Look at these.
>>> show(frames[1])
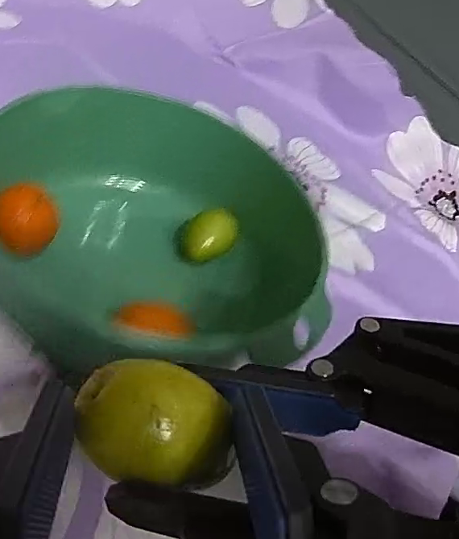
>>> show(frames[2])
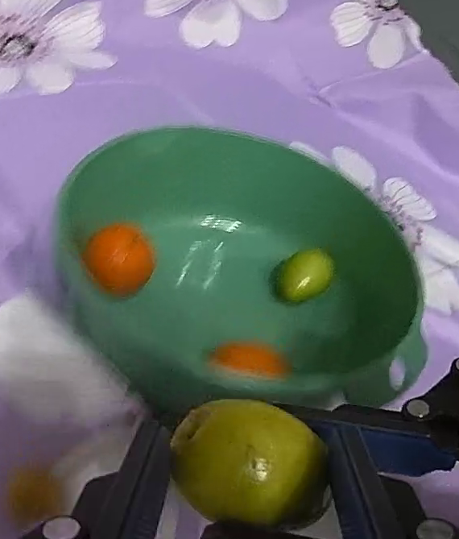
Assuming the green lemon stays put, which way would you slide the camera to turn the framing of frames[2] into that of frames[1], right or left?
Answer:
Right
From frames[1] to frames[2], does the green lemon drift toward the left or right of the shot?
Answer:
Right
